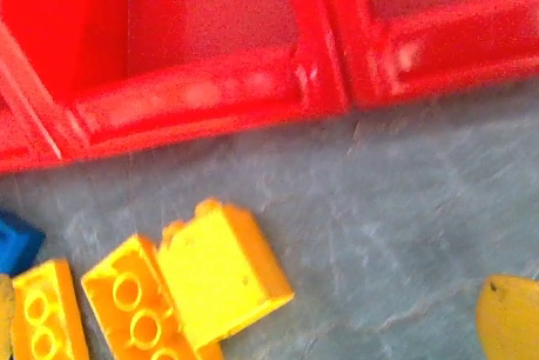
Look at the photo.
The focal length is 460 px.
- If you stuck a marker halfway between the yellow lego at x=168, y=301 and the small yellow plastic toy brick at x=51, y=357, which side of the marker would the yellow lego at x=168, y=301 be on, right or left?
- right
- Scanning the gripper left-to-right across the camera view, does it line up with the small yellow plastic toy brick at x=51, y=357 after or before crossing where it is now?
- before
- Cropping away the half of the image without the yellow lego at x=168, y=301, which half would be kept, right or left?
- left
